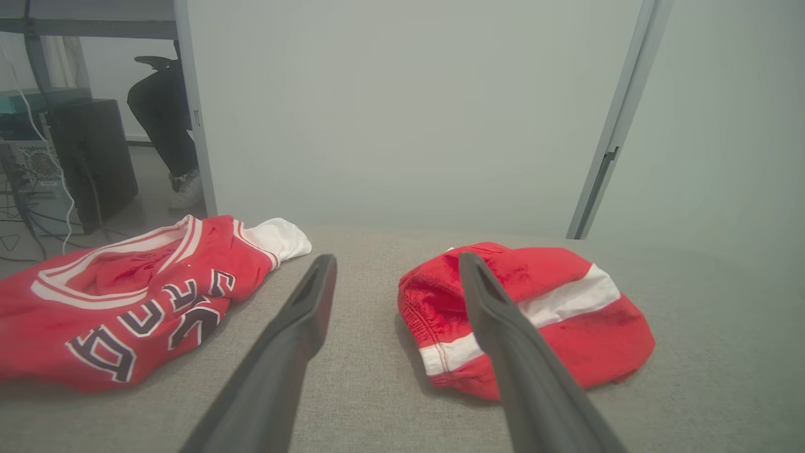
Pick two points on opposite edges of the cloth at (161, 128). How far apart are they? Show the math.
True size ~ 40.5 cm
Opposite edges: (153, 74), (168, 169)
Size in pixels = sqrt((168 - 153)**2 + (169 - 74)**2) = 96 px
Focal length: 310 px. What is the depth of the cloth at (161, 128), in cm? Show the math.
Distance from the camera = focal length * true size / size in pixels = 310 * 40.5 / 96 = 130.8 cm
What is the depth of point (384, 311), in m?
0.31
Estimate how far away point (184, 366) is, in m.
0.23
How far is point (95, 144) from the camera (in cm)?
117.7
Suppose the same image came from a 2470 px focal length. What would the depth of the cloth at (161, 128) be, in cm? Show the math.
Distance from the camera = focal length * true size / size in pixels = 2470 * 40.5 / 96 = 1042.0 cm
